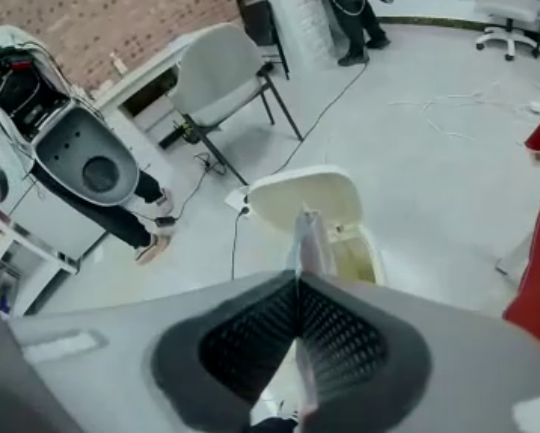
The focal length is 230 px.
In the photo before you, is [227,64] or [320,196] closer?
[320,196]

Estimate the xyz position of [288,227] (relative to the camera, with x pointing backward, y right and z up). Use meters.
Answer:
(-0.486, 0.039, -0.023)

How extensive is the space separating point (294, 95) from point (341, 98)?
1.371 feet

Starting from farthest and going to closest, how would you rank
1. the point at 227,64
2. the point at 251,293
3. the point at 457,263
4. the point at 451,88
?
the point at 451,88 > the point at 227,64 > the point at 457,263 > the point at 251,293

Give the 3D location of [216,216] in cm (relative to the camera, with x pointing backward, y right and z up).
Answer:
(-126.1, -29.3, -0.5)

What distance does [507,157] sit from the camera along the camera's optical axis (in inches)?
26.25

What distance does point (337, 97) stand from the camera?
136.7 cm

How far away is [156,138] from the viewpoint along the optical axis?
1889mm

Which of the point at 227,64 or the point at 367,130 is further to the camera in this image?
the point at 367,130

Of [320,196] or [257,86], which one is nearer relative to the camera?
[320,196]

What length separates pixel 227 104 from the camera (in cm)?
97.6

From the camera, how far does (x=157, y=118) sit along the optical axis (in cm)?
178.3

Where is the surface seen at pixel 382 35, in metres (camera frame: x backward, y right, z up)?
(-1.400, 0.958, 1.522)

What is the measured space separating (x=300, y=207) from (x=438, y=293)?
2.033 ft

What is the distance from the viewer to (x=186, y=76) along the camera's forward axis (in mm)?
747

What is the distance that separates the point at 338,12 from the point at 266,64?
92.8cm

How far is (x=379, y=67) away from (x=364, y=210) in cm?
126.1

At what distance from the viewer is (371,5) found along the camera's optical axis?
1630mm

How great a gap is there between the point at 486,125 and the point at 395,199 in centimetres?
65.3

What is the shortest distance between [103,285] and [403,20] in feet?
11.520

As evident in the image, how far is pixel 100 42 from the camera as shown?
125.6 centimetres

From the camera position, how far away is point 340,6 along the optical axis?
3.920ft

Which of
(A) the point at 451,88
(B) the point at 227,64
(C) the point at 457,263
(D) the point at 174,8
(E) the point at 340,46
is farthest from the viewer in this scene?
(E) the point at 340,46
